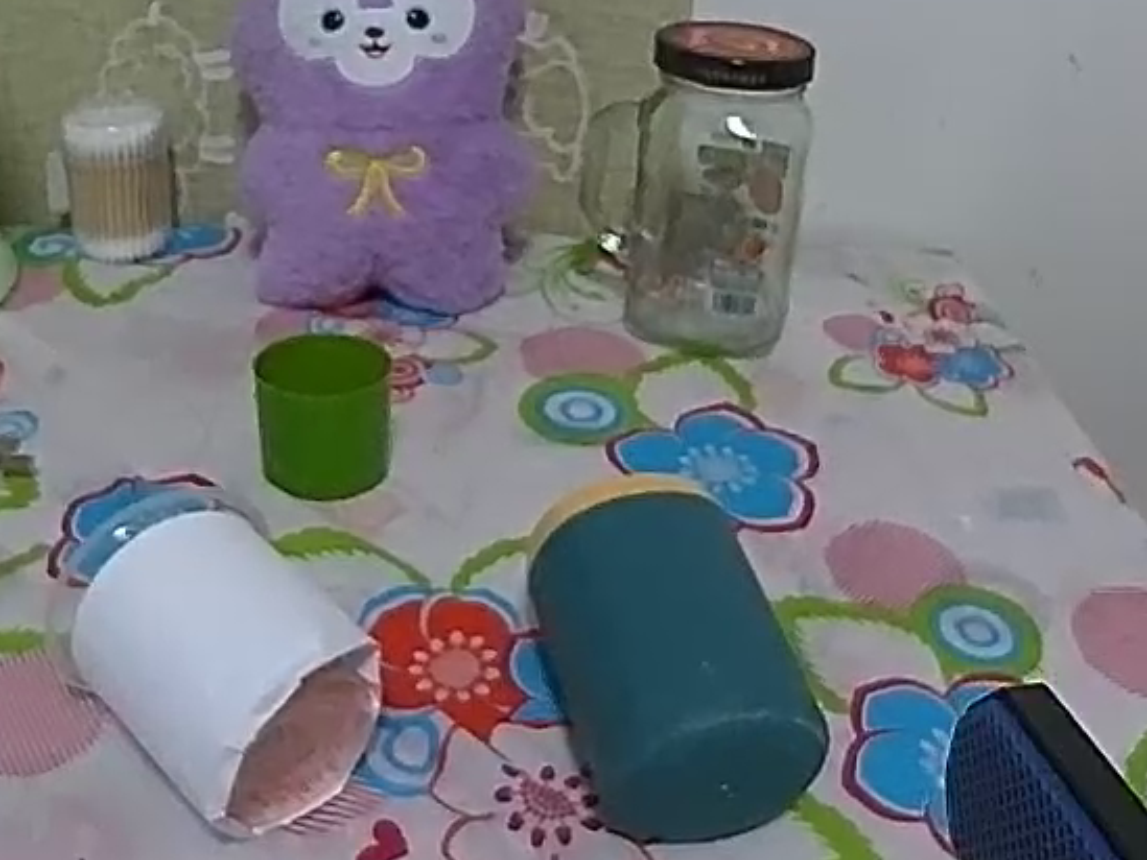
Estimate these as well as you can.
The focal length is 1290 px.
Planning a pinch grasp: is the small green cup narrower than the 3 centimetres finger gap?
no
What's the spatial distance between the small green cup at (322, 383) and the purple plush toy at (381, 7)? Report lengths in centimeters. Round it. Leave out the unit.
19
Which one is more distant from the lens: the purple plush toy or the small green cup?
purple plush toy
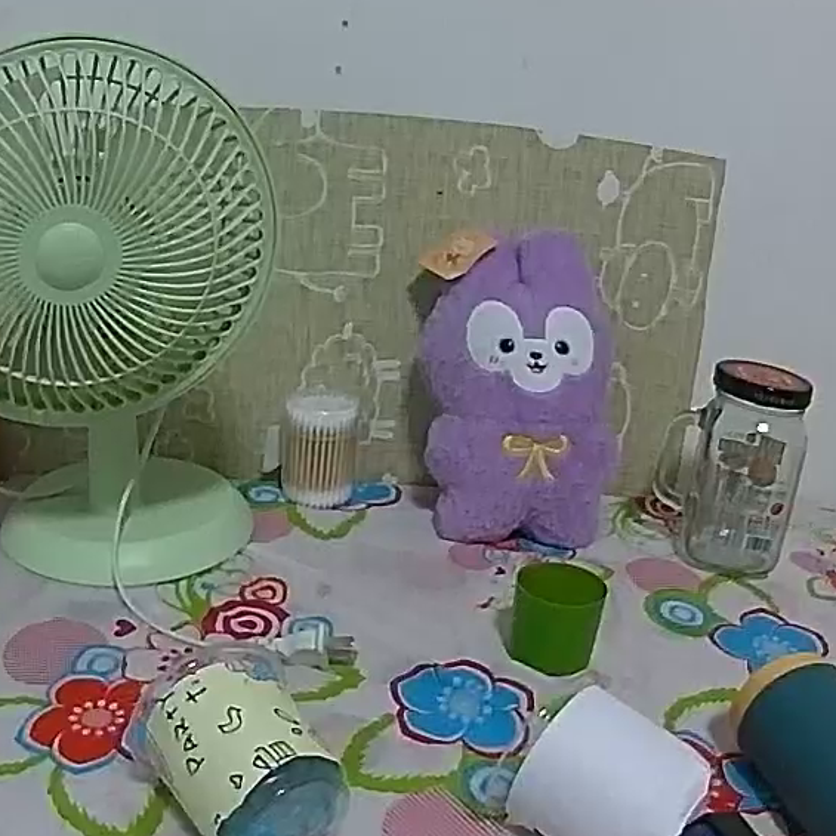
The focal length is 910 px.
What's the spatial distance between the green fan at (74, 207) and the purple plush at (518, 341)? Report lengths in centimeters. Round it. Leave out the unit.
31
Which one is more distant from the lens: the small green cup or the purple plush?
purple plush
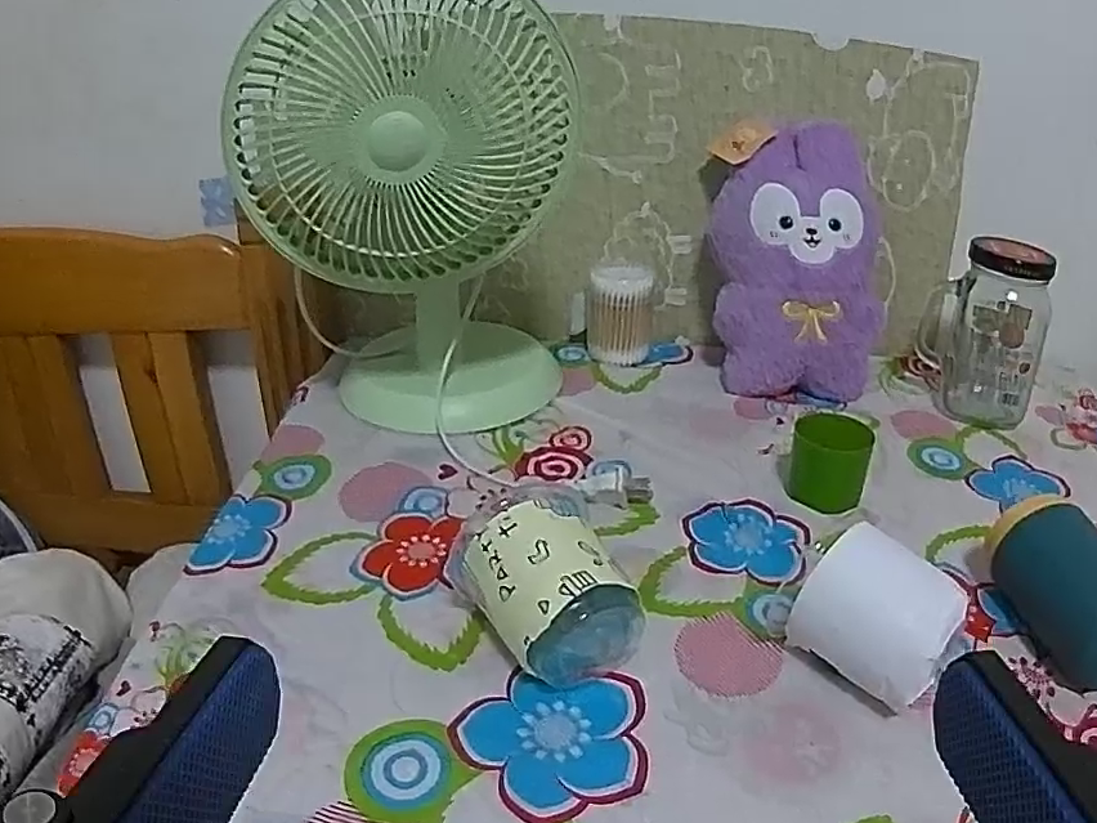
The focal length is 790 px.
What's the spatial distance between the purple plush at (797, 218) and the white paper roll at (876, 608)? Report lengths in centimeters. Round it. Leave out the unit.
35
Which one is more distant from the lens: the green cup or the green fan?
green cup
